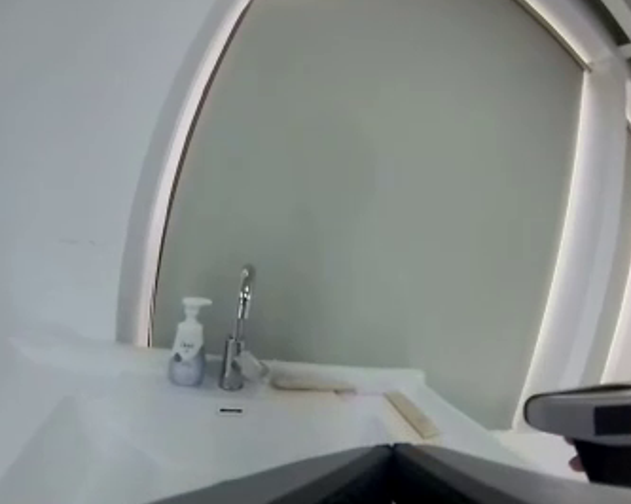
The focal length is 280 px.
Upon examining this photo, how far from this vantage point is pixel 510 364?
0.997 m

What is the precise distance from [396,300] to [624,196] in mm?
1832

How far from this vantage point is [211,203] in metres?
0.739

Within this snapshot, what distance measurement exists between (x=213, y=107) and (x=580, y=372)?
5.980 feet

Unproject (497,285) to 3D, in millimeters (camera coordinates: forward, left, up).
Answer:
(957, -697, -108)

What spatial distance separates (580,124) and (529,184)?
2.114 feet

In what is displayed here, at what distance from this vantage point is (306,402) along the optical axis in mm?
547

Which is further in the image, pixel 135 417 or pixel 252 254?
pixel 252 254

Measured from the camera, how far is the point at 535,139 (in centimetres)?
99.5

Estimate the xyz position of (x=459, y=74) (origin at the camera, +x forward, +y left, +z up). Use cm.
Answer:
(89.8, -47.4, 66.3)

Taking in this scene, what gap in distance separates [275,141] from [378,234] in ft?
1.246

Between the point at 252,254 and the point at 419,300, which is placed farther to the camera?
the point at 419,300

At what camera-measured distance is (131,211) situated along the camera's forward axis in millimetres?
557

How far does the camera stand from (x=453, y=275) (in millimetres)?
904

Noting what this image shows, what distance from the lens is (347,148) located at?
814mm

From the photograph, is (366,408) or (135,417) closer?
(135,417)

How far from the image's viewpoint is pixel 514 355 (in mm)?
1003

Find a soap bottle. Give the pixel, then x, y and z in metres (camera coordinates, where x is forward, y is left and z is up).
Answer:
[190, 343], at (0.496, 0.230, -0.156)
